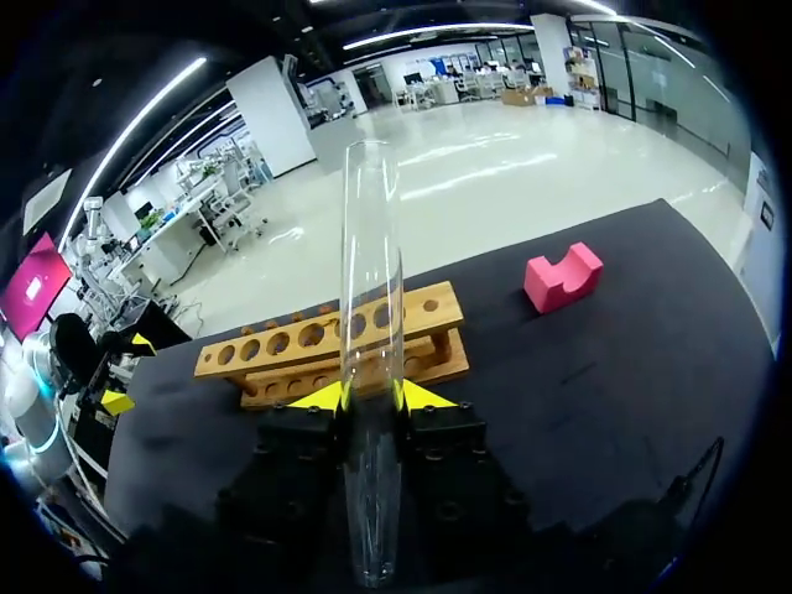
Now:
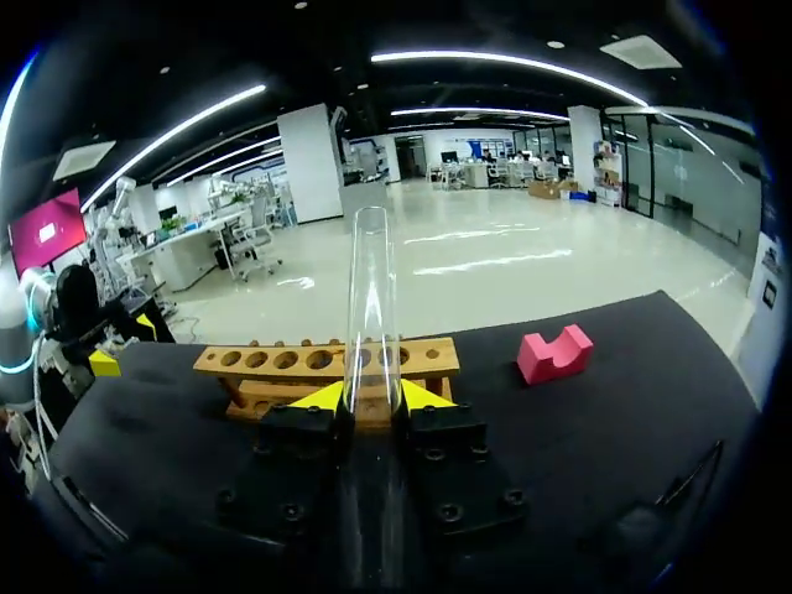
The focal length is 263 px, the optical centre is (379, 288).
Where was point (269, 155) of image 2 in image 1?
[228, 121]
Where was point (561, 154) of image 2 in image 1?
[529, 61]
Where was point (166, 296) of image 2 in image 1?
[165, 291]
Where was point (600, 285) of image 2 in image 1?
[592, 188]
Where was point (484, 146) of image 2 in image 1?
[447, 63]
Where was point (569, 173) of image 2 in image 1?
[542, 80]
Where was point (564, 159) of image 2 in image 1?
[534, 65]
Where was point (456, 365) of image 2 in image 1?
[458, 316]
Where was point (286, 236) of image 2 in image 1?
[265, 194]
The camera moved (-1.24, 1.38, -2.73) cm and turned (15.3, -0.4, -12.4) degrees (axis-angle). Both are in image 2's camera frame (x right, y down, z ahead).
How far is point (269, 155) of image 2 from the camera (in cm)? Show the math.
In image 1: (228, 121)
Lens distortion: too large to triangulate
Estimated depth ≈ 500.3 cm
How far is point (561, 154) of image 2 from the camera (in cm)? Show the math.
In image 1: (529, 61)
Lens distortion: too large to triangulate
Estimated depth ≈ 461.7 cm
